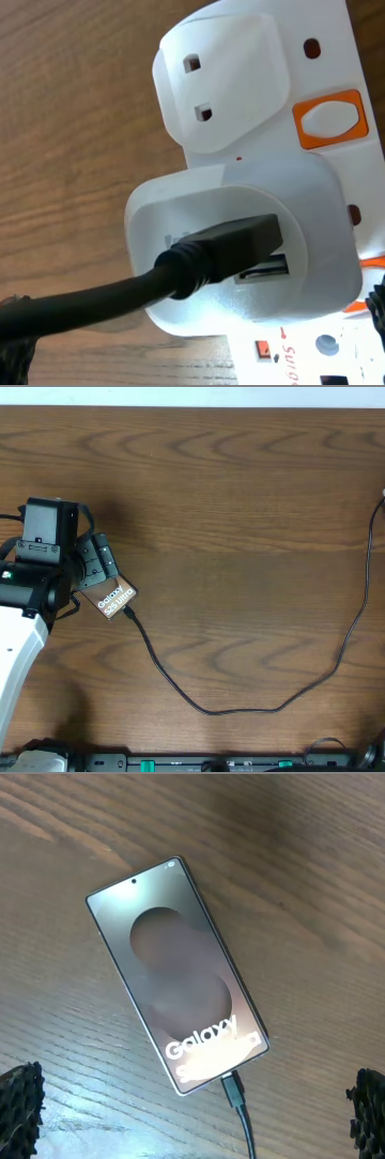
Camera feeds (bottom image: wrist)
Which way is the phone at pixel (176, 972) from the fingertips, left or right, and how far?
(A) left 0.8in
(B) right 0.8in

(A) left 0.8in

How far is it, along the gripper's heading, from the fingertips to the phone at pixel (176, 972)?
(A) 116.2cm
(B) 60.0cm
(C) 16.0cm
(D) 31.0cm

(C) 16.0cm

